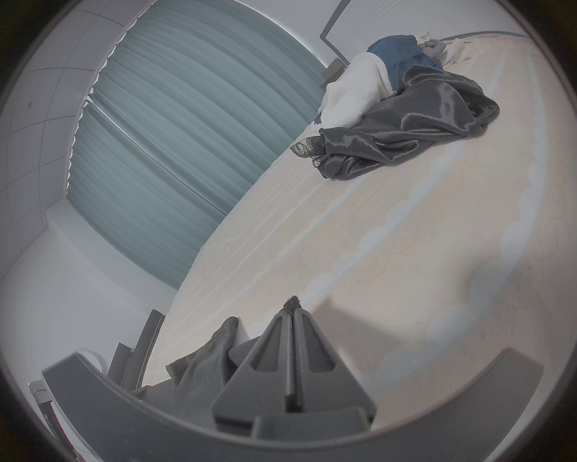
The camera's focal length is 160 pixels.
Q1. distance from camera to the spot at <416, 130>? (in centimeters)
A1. ~10.4cm

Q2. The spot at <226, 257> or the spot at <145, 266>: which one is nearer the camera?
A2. The spot at <226, 257>

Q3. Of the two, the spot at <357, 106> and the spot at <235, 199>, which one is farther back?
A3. The spot at <235, 199>

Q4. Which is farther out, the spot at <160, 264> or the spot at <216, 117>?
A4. The spot at <160, 264>

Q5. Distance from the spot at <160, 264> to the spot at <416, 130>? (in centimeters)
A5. ~264.0cm

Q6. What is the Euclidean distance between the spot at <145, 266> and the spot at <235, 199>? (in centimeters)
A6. ~179.4cm

